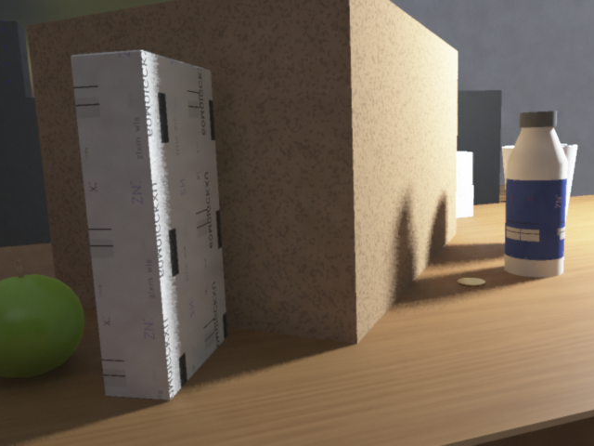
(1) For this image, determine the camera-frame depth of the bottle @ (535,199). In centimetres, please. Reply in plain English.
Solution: From where the picture was taken, the bottle @ (535,199) is about 46.0 cm away.
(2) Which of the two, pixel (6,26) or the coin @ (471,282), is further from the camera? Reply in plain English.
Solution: Between pixel (6,26) and the coin @ (471,282), the one lying at greater depth is pixel (6,26).
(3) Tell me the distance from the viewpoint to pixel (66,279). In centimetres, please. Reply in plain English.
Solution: The photo places pixel (66,279) at a depth of 44.1 cm.
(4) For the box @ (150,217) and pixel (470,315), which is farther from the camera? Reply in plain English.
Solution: Between the box @ (150,217) and pixel (470,315), the greater distance from the camera belongs to pixel (470,315).
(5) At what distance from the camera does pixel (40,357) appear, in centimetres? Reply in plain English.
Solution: The scene depth at pixel (40,357) is 29.3 cm.
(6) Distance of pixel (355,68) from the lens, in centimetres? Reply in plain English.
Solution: From the lens, pixel (355,68) is about 31.8 cm away.
